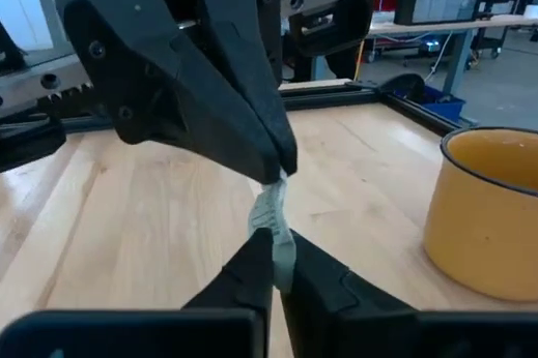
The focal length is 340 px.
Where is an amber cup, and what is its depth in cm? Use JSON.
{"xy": [498, 228], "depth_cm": 22.1}
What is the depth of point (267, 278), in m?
0.071
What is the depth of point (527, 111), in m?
2.733
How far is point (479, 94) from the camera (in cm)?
312.2
